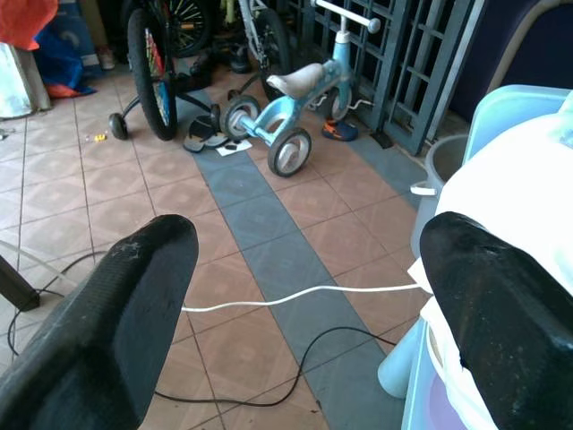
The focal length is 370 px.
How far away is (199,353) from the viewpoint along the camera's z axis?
2.820 ft

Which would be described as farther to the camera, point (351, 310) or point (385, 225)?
point (385, 225)

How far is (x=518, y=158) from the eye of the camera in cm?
30.6

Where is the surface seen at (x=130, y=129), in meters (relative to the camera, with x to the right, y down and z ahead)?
(-0.653, -0.347, 1.472)

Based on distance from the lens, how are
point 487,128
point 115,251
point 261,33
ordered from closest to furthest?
point 115,251 < point 487,128 < point 261,33

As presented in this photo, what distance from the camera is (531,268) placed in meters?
0.07

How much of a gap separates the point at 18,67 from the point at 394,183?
1.54m

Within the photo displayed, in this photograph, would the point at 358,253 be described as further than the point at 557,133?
Yes

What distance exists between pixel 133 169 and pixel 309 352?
0.89 meters

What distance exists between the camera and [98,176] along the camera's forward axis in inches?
50.03

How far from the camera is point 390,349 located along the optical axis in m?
0.88

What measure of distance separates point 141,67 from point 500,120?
1053mm

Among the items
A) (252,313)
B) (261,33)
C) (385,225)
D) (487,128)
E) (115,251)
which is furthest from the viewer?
(261,33)

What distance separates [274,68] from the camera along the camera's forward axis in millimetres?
1507

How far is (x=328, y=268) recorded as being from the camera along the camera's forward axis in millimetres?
1029

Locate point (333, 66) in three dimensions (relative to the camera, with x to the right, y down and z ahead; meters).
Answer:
(0.155, -0.548, 1.346)

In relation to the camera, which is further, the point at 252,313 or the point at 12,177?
the point at 12,177

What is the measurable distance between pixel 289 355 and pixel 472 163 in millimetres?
659

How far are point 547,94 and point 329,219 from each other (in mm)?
794

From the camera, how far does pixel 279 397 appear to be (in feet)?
2.62

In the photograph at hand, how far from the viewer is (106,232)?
1.10m

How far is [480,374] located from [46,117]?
185.6cm

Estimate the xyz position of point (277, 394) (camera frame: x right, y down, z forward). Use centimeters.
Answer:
(-3.0, 39.6, 80.3)
